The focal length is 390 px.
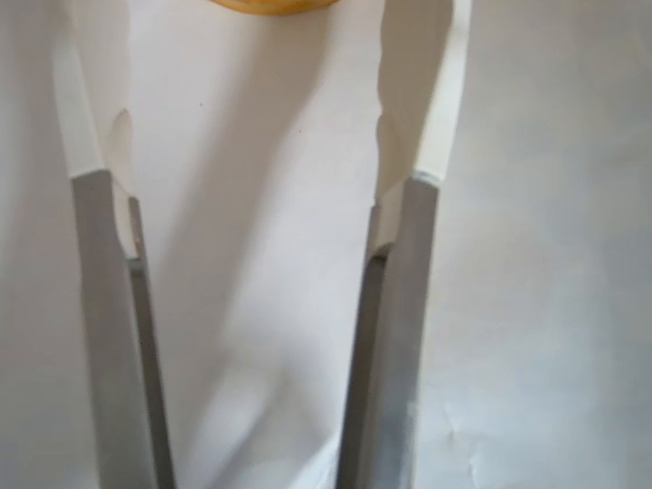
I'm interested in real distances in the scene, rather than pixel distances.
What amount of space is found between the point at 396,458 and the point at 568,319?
0.16 m

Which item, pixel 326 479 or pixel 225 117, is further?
pixel 326 479

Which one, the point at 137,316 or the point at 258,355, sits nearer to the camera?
the point at 137,316

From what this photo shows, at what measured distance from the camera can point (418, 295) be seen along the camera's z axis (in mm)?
76

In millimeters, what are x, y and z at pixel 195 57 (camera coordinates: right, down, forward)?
(-46, -61, 131)

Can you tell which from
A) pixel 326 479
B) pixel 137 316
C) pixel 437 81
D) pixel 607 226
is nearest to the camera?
pixel 137 316

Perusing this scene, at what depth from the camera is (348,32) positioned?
0.15 meters

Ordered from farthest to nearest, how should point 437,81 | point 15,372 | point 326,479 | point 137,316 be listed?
point 326,479
point 15,372
point 437,81
point 137,316

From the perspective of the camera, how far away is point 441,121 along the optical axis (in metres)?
0.08

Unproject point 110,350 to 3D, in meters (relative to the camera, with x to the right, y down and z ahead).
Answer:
(-0.037, 0.017, 0.062)

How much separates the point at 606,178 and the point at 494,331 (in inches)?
3.11

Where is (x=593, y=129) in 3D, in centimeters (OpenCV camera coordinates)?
(11.0, -4.6, 19.3)

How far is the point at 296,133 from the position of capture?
14.7 centimetres

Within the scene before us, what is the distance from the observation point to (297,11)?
137mm

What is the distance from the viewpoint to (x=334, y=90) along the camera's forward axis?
0.15m

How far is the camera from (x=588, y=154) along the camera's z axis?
0.19 meters

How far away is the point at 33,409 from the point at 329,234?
0.13m

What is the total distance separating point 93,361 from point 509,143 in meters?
0.17

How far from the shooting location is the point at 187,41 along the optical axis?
0.13 meters

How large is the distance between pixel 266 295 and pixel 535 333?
12.3 centimetres

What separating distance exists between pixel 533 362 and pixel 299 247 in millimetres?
120

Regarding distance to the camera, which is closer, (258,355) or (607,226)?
(258,355)

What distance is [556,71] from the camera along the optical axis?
18.3cm
